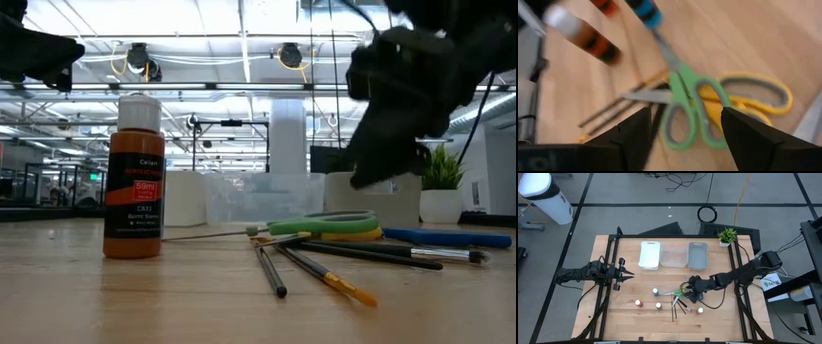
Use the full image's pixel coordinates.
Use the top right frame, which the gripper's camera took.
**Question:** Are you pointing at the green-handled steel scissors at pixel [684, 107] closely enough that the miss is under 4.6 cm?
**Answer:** Yes

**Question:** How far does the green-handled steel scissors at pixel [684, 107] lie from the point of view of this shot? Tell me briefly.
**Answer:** About 16.5 cm.

